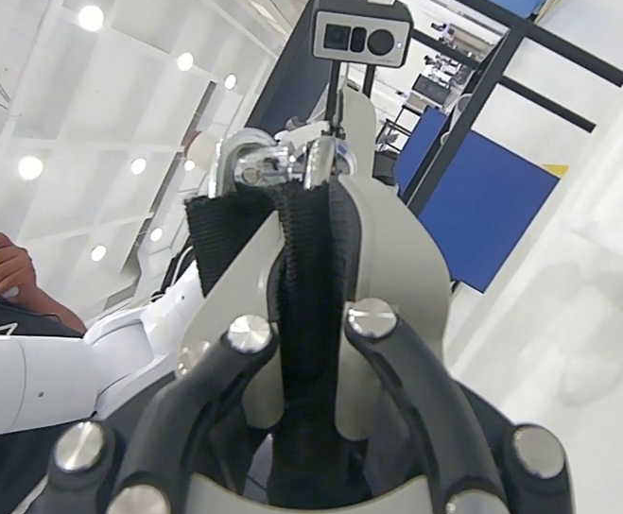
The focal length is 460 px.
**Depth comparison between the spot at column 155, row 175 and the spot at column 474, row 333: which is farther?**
The spot at column 155, row 175 sits farther back.

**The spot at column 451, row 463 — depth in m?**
Estimated at 0.06 m.

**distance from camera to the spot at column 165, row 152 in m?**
5.60 m, roughly.

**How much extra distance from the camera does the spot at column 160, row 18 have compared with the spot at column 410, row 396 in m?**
Depth difference is 4.36 m.

